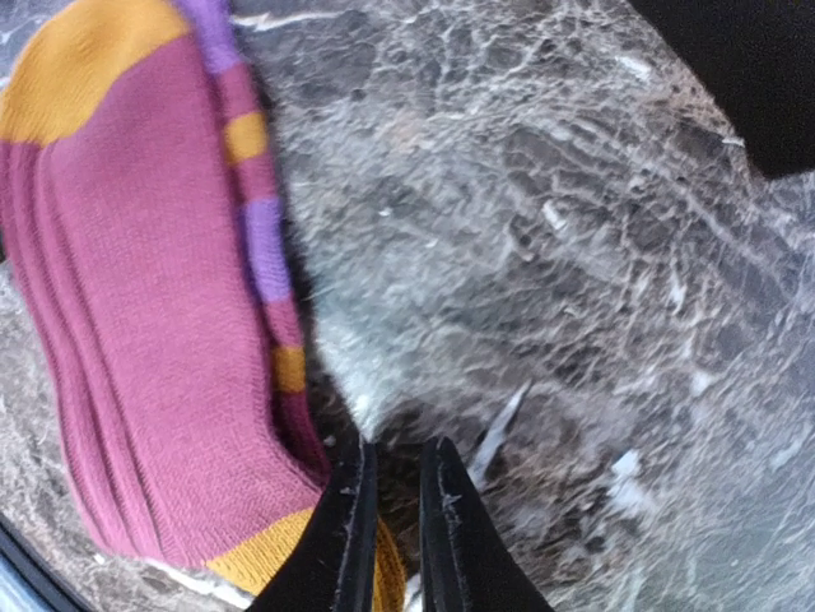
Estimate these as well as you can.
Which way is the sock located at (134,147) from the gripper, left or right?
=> Left.
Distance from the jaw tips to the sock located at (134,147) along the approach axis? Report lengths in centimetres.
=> 4.7 cm in the pointing direction.
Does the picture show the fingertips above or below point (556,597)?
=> In the picture, the fingertips are above point (556,597).
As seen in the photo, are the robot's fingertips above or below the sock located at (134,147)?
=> In the photo, the robot's fingertips are below the sock located at (134,147).
